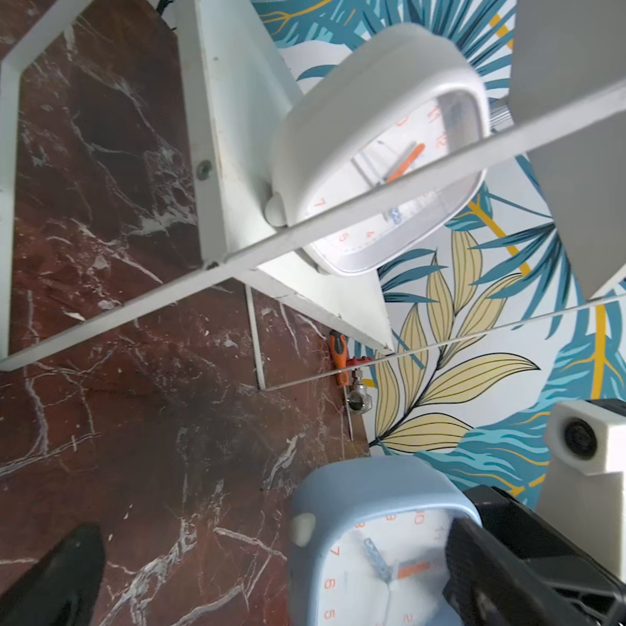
[INFO] forward distance from the gripper tips along the approach axis to the light blue rounded-square clock: 4.9cm.
[INFO] left or right from the fingertips to the light blue rounded-square clock: Right.
